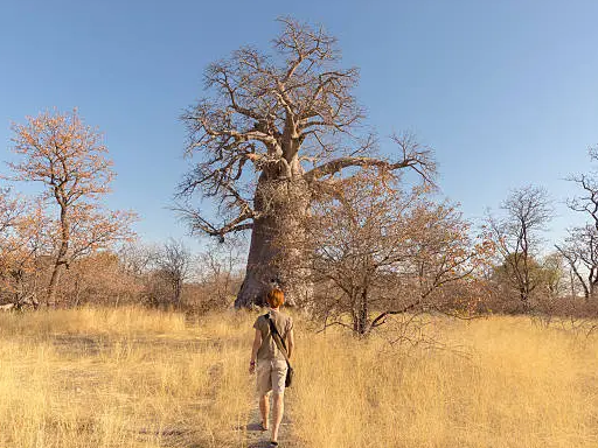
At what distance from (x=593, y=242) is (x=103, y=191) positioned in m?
20.7

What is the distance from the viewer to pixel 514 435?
3.50 meters

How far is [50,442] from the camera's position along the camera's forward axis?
3.21 metres

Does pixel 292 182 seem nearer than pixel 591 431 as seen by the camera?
No

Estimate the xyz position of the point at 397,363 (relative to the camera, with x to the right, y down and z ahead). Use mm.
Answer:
(1370, 1937, 5613)

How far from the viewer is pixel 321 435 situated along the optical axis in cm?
326

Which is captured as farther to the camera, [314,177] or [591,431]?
[314,177]

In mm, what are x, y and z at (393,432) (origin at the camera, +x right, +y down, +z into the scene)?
(816, 1810, 3511)

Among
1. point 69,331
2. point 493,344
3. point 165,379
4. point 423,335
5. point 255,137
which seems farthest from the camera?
point 255,137

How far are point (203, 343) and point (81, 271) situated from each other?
651 centimetres

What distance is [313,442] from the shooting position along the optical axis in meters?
3.26

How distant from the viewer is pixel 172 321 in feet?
33.8

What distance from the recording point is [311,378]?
5109 mm

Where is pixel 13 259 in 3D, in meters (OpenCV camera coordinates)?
(-7.74, 0.96, 10.92)

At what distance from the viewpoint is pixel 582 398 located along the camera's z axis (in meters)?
4.75

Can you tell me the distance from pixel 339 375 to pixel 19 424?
3317 mm

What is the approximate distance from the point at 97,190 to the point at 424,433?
11467 millimetres

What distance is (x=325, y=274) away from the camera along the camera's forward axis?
6237 mm

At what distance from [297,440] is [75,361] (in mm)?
4560

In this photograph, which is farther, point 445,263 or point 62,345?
point 62,345

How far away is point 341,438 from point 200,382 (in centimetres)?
242

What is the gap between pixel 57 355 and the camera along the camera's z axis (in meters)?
6.73

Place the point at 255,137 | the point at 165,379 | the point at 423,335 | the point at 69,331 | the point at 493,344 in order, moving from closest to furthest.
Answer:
the point at 165,379, the point at 423,335, the point at 493,344, the point at 69,331, the point at 255,137
